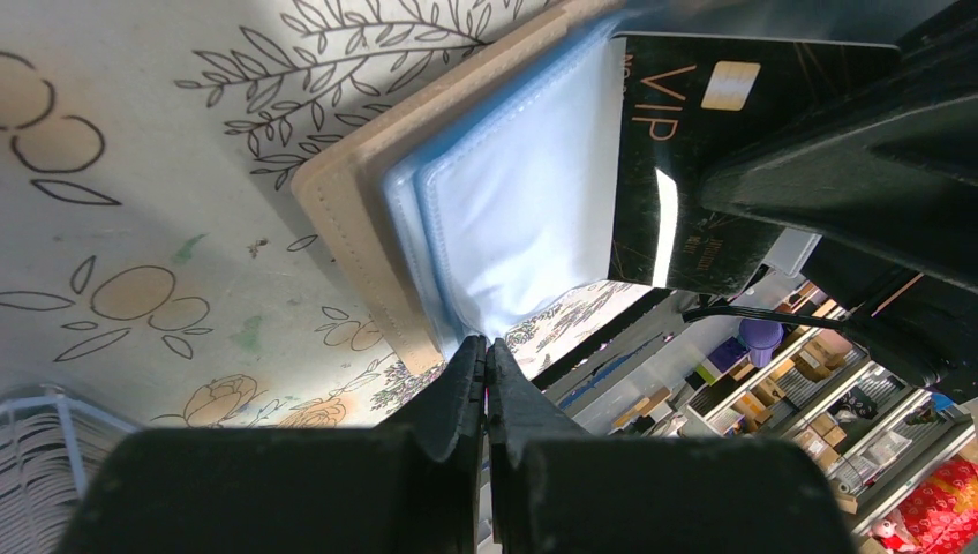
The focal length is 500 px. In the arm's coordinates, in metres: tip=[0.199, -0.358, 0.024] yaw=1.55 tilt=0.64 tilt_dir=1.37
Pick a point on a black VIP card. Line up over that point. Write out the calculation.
Black VIP card: pixel (717, 89)
Where the gripper would land: (458, 312)
Error right in the picture: about 0.056 m
Error up in the picture: about 0.070 m
Picture right, in the arm's axes = (cos(yaw), sin(yaw)) = (cos(1.55), sin(1.55)) = (0.021, 1.000)
Picture up, in the arm's axes = (-sin(yaw), cos(yaw)) = (-1.000, 0.021)
Move = error right * picture right + error up * picture up = 0.056 * (0.021, 1.000) + 0.070 * (-1.000, 0.021) = (-0.069, 0.057) m
Target = tip + move = (0.199, -0.358) + (-0.069, 0.057) = (0.130, -0.301) m
Length of the move = sqrt((-0.069)^2 + 0.057^2) = 0.089 m
Lined up already (within 0.02 m)? 0.089 >= 0.02, so no
